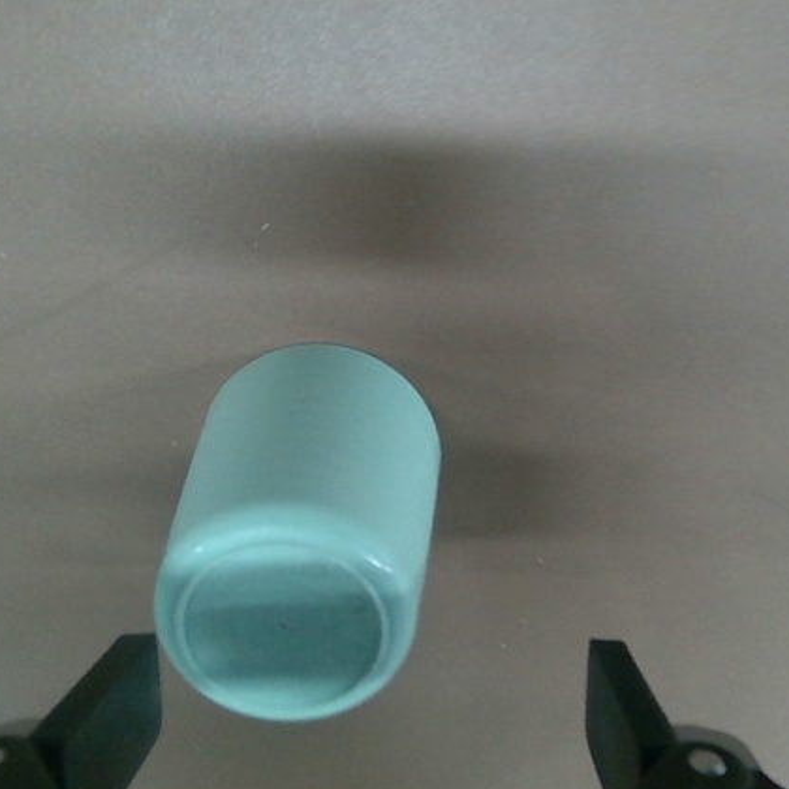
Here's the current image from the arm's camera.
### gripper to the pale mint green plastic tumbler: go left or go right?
left

